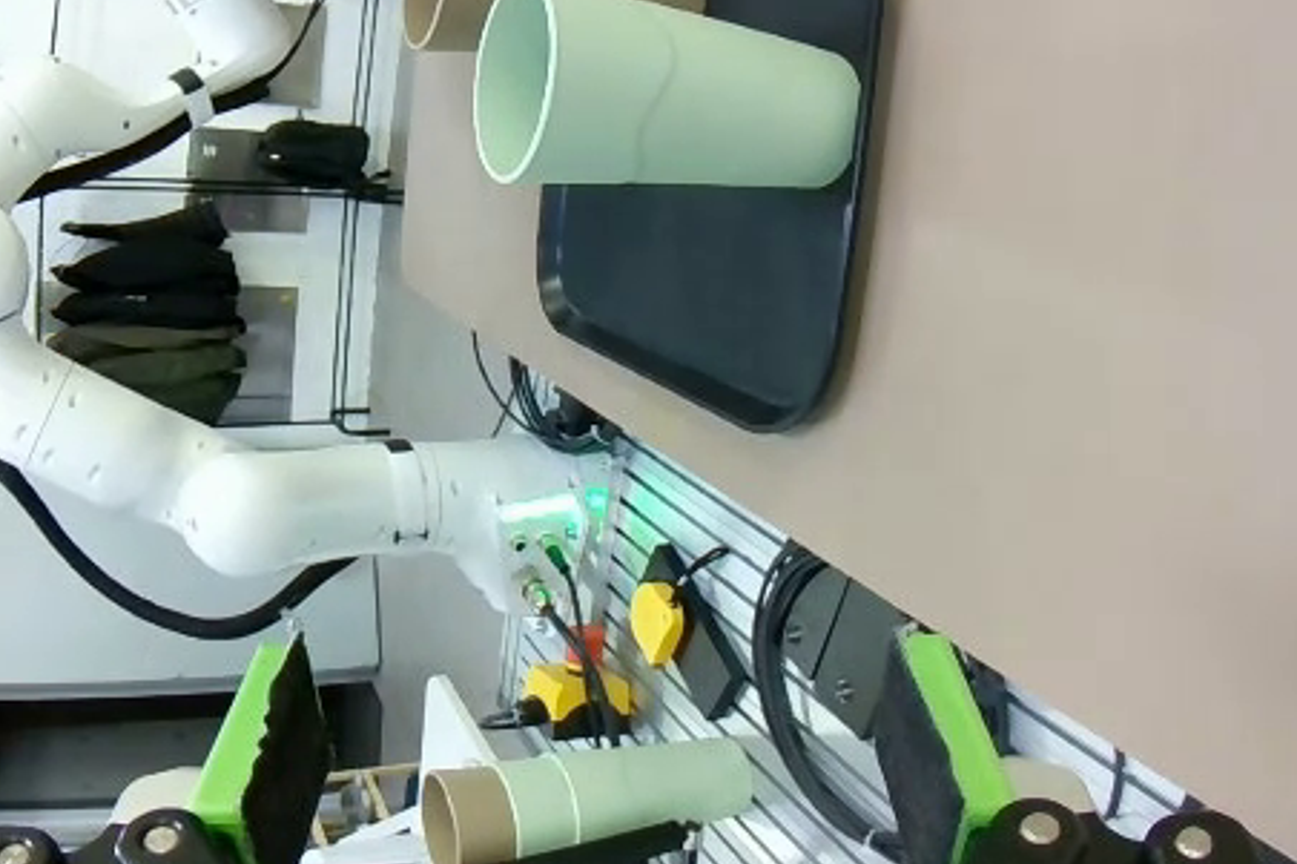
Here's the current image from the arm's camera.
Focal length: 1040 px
How far into the scene is the black tray, counting from the camera?
A. 56.6cm B. 37.8cm C. 25.2cm
=> A.
Any idea how wide the mint cup seen at [604, 87] is?
A. 12.5cm B. 7.2cm
=> B.
real length of the mint cup seen at [604, 87]?
A. 28.8cm B. 17.1cm
=> B.
